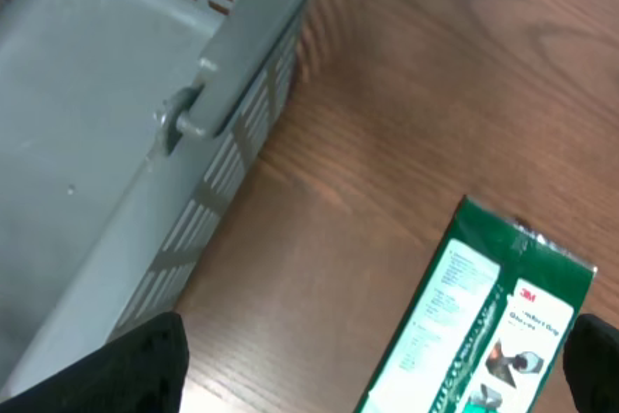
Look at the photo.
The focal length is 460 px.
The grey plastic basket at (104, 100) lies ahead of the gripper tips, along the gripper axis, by 29.1 centimetres.
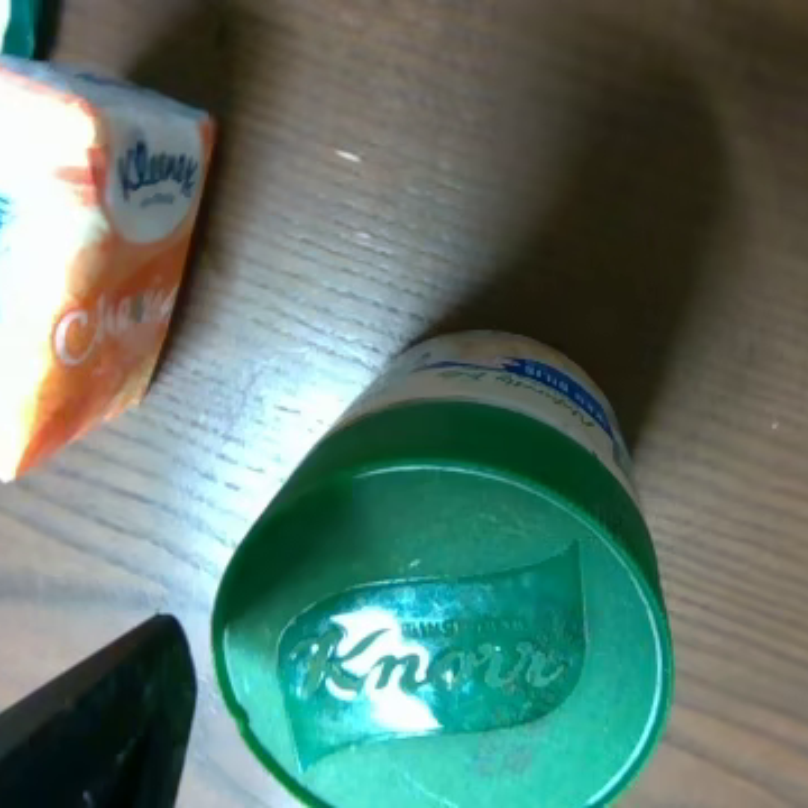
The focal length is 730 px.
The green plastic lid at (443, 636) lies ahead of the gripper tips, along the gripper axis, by 0.6 centimetres.
